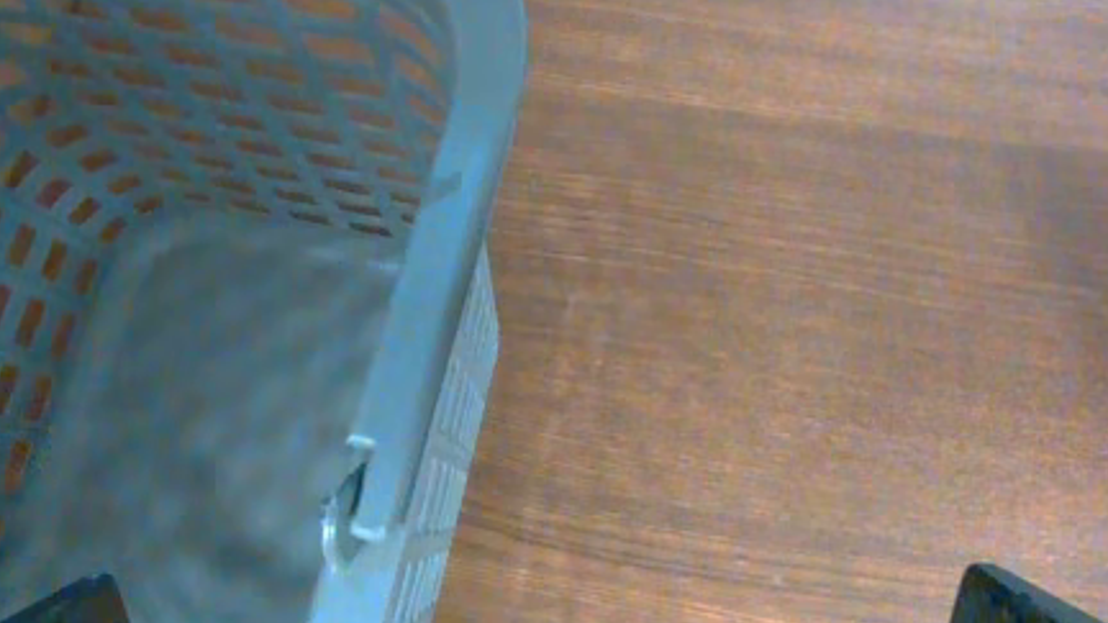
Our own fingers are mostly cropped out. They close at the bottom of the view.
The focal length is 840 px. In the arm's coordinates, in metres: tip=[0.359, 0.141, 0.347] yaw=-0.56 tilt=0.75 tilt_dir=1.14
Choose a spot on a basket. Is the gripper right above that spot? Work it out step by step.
Basket: pixel (124, 85)
Going straight down, the gripper lands at: (621, 576)
Offset right in the image ≈ -0.202 m
Offset up in the image ≈ 0.199 m
Image right, in the arm's axes = (cos(yaw), sin(yaw)) = (cos(-0.56), sin(-0.56)) = (0.847, -0.531)
Image up, in the arm's axes = (-sin(yaw), cos(yaw)) = (0.531, 0.847)
Move = offset right × image right + offset up × image up = -0.202 × (0.847, -0.531) + 0.199 × (0.531, 0.847) = (-0.065, 0.276) m
Target = tip + move = (0.359, 0.141) + (-0.065, 0.276) = (0.294, 0.417) m
Distance to move = √((-0.065)² + 0.276²) = 0.284 m
Lined up (within 0.02 m)? 0.284 ≥ 0.02, so no
